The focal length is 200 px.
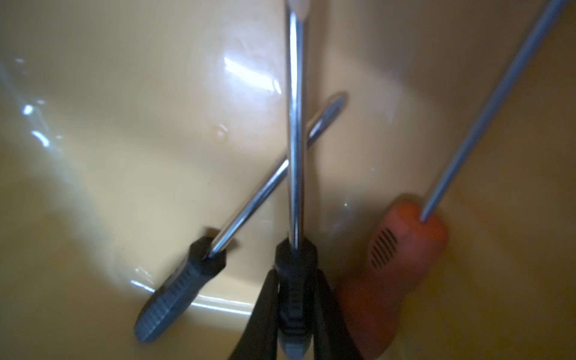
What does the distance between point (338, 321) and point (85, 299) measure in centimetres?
11.0

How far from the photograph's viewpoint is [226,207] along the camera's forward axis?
0.079 metres

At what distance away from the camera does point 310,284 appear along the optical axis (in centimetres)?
7.4

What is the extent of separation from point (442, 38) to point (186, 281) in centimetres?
11.8

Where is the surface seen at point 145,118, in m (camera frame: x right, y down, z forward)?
(-0.046, -0.017, 0.066)

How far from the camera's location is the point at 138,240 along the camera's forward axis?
88 mm

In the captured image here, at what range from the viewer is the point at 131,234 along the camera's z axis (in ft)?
0.285

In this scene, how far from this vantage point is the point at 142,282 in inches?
3.95

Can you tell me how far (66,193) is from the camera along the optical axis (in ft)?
0.251

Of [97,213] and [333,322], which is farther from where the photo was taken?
[97,213]

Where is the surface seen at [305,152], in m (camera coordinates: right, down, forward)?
(0.006, -0.007, 0.063)

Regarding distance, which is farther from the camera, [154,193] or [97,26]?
[154,193]

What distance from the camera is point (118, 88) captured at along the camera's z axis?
6.1 cm

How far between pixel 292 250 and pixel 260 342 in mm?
30

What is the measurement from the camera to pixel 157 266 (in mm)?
92

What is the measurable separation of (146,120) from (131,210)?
38 millimetres

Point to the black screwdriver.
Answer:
(295, 187)
